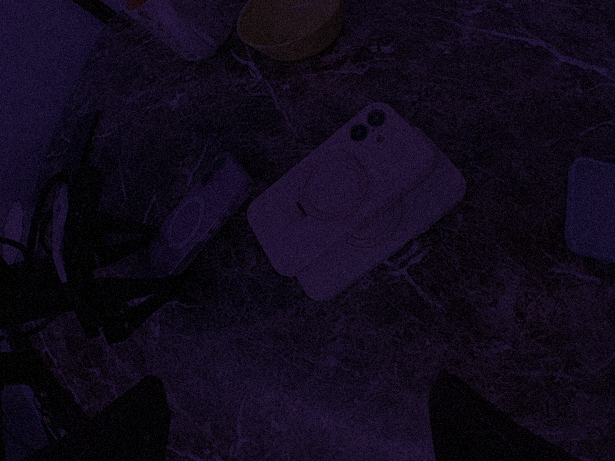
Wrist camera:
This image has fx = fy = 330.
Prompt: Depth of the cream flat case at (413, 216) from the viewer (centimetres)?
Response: 23.1 cm

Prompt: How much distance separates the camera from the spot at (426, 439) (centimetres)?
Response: 20.5 cm

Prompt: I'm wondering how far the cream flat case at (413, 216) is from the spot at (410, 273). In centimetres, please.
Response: 4.3 cm

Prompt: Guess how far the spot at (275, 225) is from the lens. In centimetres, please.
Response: 25.8 cm

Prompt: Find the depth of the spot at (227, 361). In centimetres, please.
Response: 28.3 cm

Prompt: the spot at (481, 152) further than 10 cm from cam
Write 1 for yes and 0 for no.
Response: 1

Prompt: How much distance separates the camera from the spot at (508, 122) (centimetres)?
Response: 22.2 cm

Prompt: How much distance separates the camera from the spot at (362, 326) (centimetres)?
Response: 24.3 cm

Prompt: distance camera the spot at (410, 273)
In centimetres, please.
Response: 23.6 cm

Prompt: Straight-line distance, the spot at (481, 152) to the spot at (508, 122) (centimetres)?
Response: 3.8 cm

